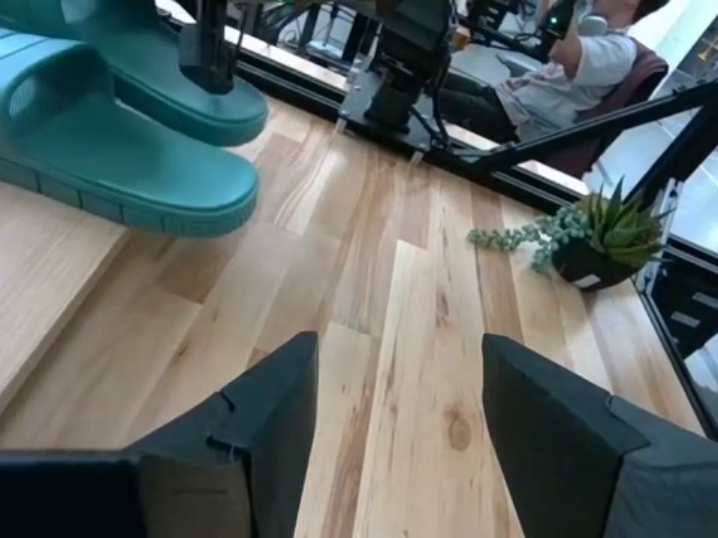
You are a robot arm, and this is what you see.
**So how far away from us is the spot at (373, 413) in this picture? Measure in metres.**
0.337

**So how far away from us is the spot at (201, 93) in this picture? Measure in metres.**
0.367

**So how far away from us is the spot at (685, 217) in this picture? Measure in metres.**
3.151

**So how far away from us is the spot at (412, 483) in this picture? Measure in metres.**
0.308

